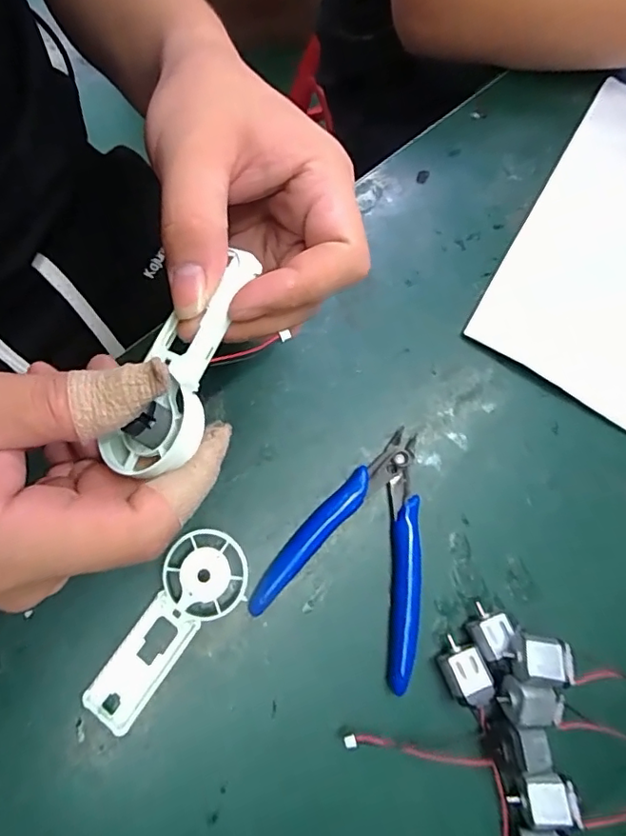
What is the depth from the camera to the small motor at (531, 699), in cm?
24.6
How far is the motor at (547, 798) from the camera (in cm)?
23.8
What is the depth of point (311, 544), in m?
0.27
